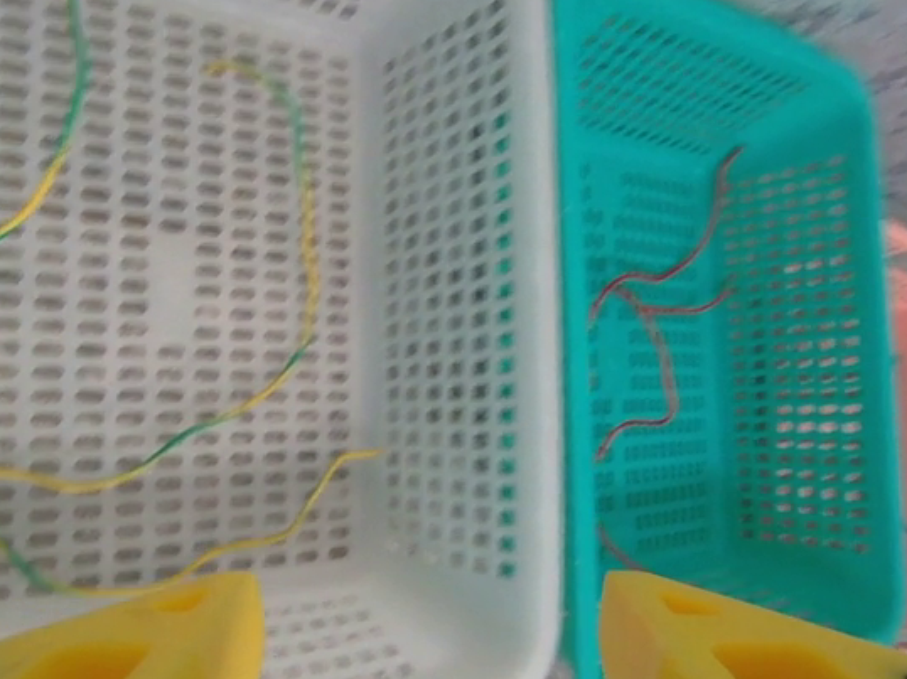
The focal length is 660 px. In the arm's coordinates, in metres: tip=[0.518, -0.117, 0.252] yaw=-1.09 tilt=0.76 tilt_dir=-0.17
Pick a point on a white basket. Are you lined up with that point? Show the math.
White basket: at (456, 292)
Going straight down, the gripper lands at: (175, 499)
Gap right in the image ≈ 0.105 m
Gap up in the image ≈ 0.091 m
Image right, in the arm's axes = (cos(yaw), sin(yaw)) = (cos(-1.09), sin(-1.09)) = (0.462, -0.887)
Image up, in the arm's axes = (-sin(yaw), cos(yaw)) = (0.887, 0.462)
Move = gap right * image right + gap up * image up = 0.105 * (0.462, -0.887) + 0.091 * (0.887, 0.462) = (0.129, -0.051) m
Goal = tip + move = (0.518, -0.117) + (0.129, -0.051) = (0.647, -0.168) m
Length of the move = sqrt(0.129^2 + (-0.051)^2) = 0.139 m
Lined up (within 0.02 m)? 0.139 >= 0.02, so no
